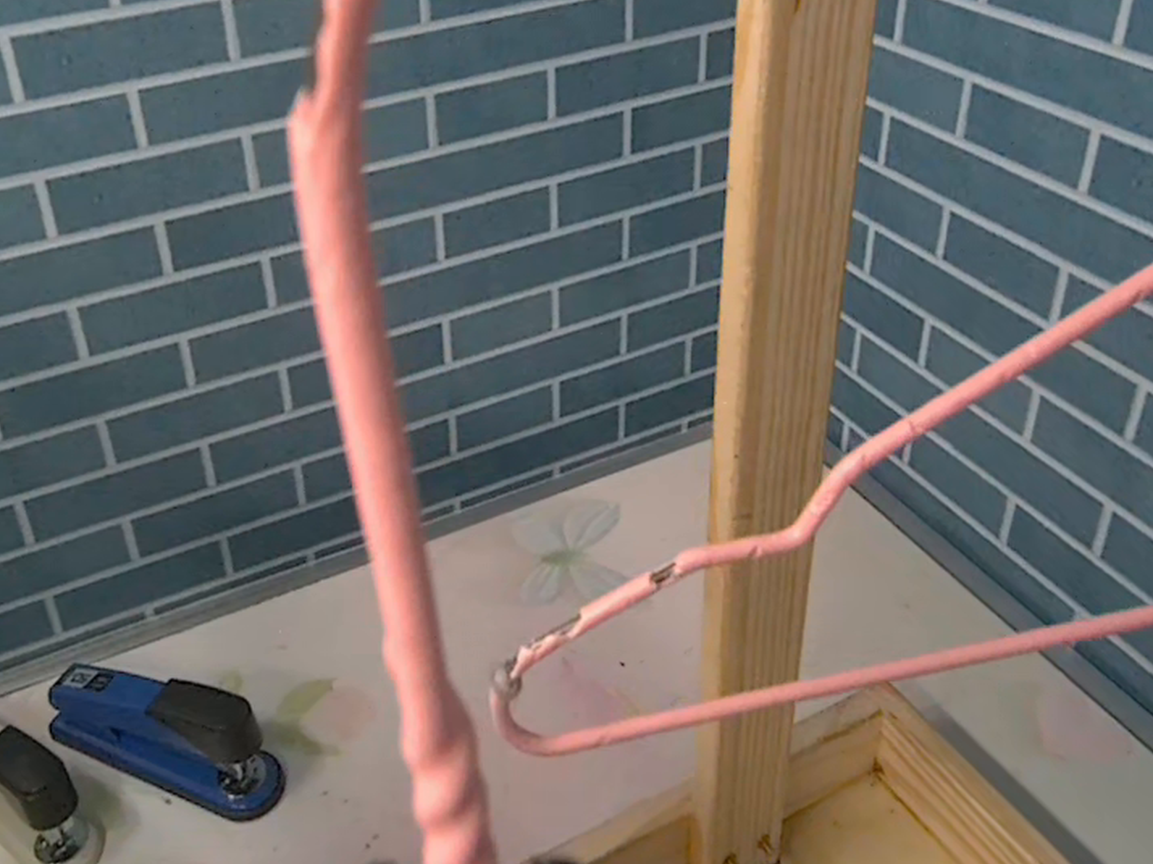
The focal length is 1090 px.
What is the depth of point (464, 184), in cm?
76.5
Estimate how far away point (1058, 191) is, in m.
0.636
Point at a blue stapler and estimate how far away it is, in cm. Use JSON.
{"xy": [176, 733], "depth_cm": 61.2}
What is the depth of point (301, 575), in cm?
79.2
